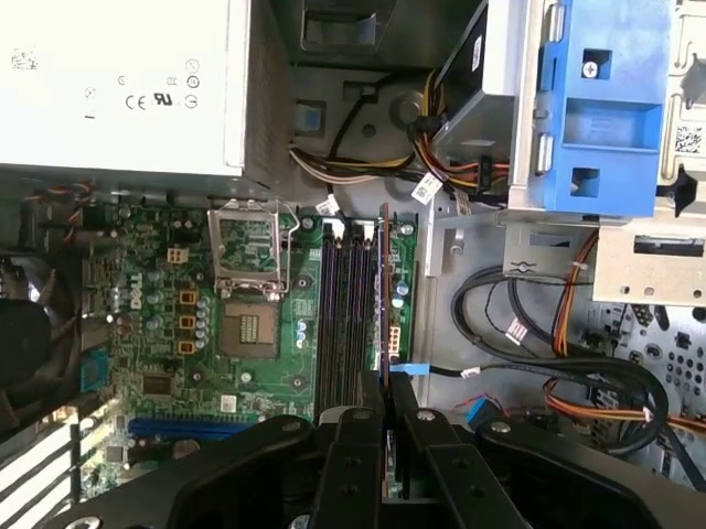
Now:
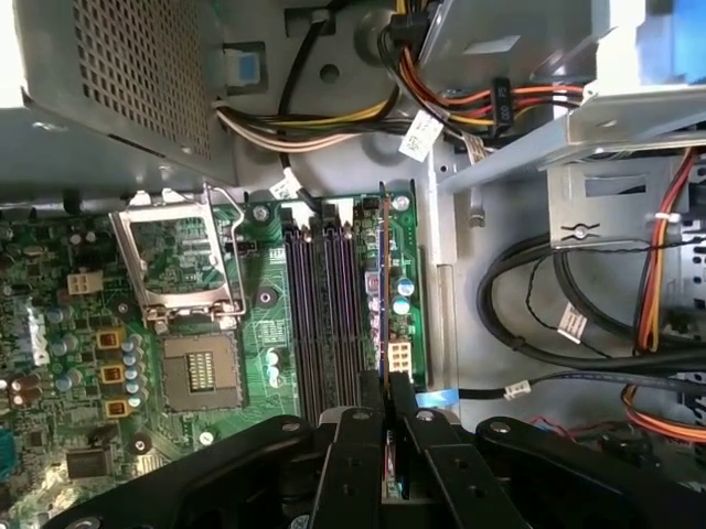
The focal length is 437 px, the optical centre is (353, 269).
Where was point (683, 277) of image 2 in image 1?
[601, 308]
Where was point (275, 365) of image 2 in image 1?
[303, 331]
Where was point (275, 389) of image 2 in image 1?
[299, 349]
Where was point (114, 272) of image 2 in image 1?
[197, 250]
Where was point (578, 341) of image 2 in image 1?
[519, 343]
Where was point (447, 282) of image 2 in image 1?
[432, 289]
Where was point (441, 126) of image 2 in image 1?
[441, 184]
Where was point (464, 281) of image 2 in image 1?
[444, 290]
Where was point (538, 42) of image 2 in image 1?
[508, 145]
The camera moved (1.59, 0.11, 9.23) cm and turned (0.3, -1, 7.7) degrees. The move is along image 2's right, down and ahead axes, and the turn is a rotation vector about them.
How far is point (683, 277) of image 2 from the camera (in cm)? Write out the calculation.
Same point in image 1: (601, 308)
Lens distortion: small
With the camera's turn undone = (601, 308) rotated by (-0.3, 1, -7.7) degrees = (614, 276)
Disparity in x = 614 - 683 = -69 px
Pixels from centre = 614 - 353 = 261 px
Depth = (focal length * move right - pixels from centre * move ahead) / disparity = (437 * 1.59 - 261 * 9.23) / (-69) = (694.83 - 2409.03) / (-69) = -1714.2 / (-69) = 24.8 cm
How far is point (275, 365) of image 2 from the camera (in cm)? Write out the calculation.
Same point in image 1: (303, 331)
Lens distortion: small
With the camera's turn undone = (303, 331) rotated by (-0.3, 1, -7.7) degrees = (320, 339)
Disparity in x = 320 - 275 = 45 px
Pixels from centre = 320 - 353 = -33 px
Depth = (focal length * move right - pixels from centre * move ahead) / disparity = (437 * 1.59 - (-33) * 9.23) / 45 = (694.83 - (-304.59)) / 45 = 999.42 / 45 = 22.2 cm
